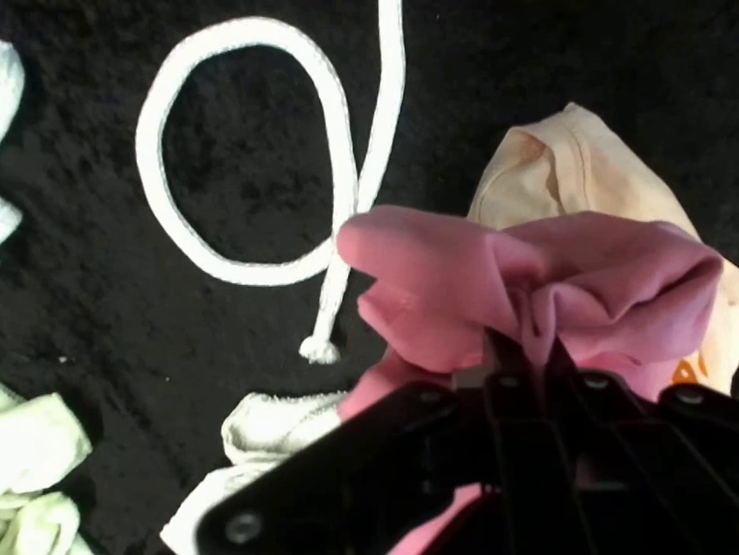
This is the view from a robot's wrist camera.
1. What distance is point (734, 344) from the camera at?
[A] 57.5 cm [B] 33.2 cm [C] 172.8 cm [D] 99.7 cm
[B]
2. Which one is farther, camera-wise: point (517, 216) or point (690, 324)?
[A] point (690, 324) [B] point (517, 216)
[B]
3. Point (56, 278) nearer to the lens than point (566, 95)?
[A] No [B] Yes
[A]
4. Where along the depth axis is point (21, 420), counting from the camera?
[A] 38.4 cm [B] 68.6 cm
[A]
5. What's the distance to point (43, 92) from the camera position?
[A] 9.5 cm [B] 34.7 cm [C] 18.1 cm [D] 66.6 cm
[B]
